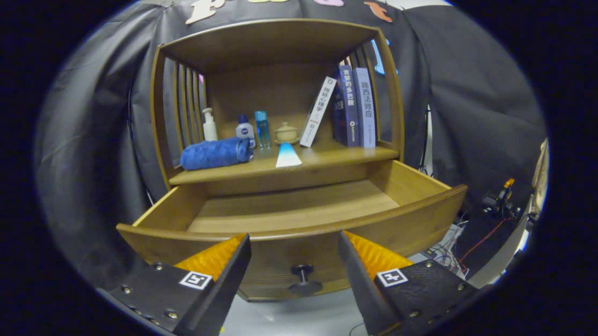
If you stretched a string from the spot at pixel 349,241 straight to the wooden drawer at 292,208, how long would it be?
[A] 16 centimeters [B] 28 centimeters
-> B
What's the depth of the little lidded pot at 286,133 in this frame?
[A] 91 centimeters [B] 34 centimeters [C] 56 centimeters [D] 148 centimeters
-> C
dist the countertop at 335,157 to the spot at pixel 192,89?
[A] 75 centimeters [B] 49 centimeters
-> B
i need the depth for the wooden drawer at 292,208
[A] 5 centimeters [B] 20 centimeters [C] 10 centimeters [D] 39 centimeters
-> D
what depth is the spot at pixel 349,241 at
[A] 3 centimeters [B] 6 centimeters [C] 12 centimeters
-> C
